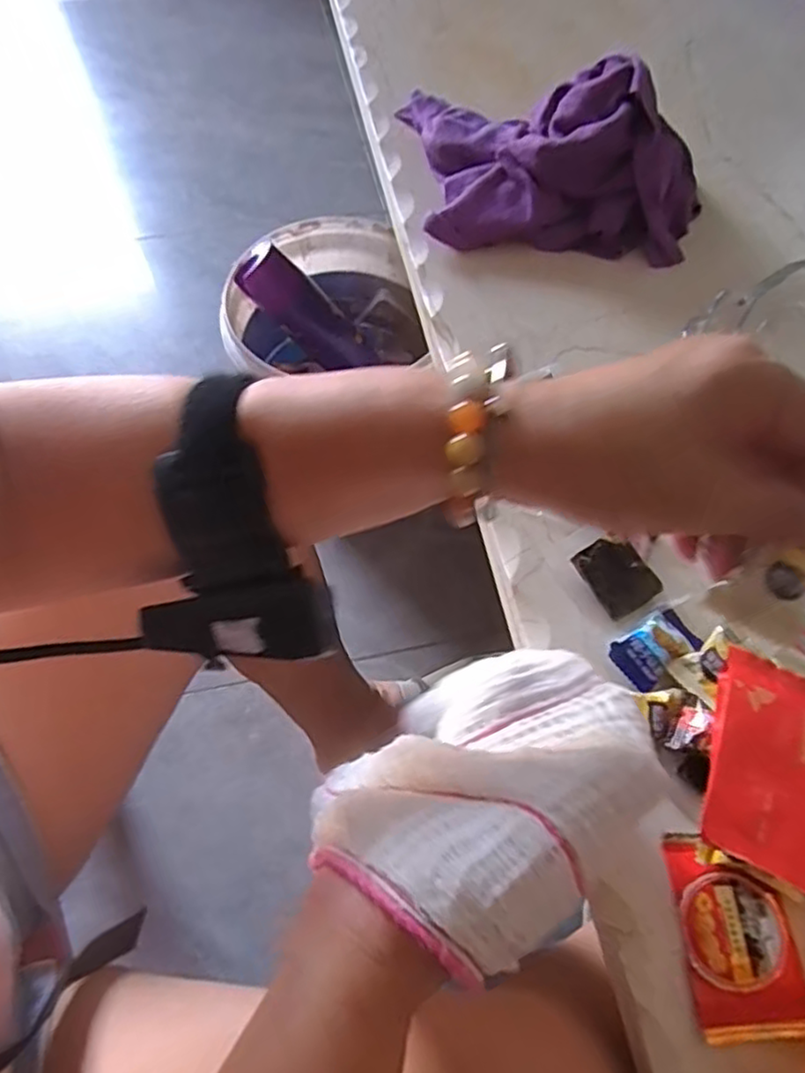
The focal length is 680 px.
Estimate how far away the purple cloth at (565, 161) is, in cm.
49.0
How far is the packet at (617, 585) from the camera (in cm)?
36.8
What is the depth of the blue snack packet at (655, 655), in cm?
35.1
